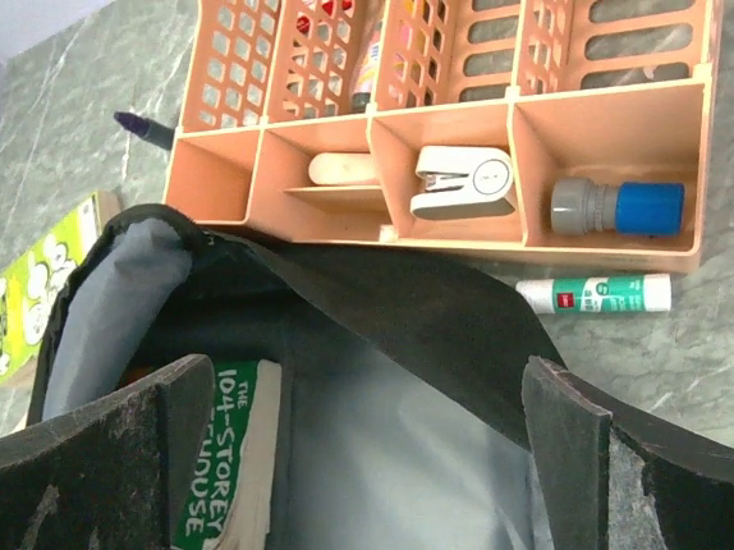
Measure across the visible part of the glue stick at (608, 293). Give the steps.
Real span ≈ 7.7 cm
Endpoints: (521, 295), (672, 293)
Span in the image = √((672 - 521)² + (295 - 293)²) = 151 px
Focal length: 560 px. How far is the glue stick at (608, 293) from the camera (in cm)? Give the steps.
Depth = focal length × real span / span in the image = 560 × 7.7 / 151 = 28.6 cm
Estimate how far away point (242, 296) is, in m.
0.405
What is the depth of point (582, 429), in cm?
10.2
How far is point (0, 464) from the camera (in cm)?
7.9
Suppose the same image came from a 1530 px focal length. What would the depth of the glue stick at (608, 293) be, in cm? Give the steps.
Depth = focal length × real span / span in the image = 1530 × 7.7 / 151 = 78.0 cm
